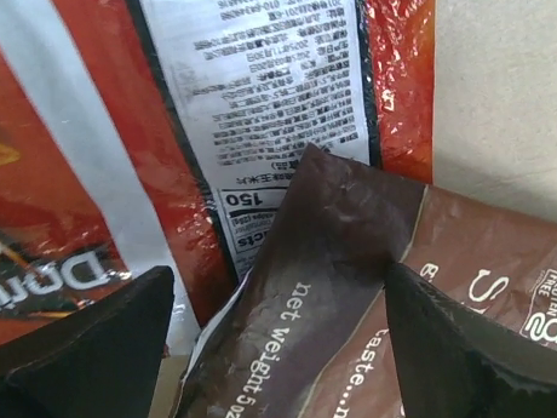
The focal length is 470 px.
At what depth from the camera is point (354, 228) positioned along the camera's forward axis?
139 mm

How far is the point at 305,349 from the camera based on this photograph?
0.523 ft

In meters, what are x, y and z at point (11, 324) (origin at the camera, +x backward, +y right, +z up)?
(-0.164, -0.090, -0.039)

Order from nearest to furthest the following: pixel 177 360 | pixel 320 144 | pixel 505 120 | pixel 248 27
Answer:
pixel 248 27 → pixel 320 144 → pixel 505 120 → pixel 177 360

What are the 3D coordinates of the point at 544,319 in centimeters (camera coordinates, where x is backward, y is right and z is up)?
(-18.8, 10.9, -4.5)

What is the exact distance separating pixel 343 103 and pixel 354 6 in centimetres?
2.7

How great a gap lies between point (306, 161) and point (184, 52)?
0.043m

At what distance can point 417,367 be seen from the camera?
0.108 m

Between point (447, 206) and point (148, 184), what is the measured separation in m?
0.093

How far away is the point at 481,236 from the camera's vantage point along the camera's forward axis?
159 millimetres

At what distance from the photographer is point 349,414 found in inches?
7.29

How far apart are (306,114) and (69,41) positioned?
62 mm

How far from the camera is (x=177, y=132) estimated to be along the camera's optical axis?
5.14 inches

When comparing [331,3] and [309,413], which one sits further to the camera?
[309,413]

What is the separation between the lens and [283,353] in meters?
0.157

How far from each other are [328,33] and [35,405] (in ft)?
0.337

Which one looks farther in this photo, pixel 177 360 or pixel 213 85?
pixel 177 360

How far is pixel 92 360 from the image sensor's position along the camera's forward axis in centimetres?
9.1

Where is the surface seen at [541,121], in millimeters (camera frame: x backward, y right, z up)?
(-167, 97, 32)

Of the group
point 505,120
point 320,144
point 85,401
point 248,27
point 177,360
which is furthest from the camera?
point 177,360

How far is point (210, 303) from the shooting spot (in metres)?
0.175

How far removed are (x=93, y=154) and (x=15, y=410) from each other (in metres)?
0.078
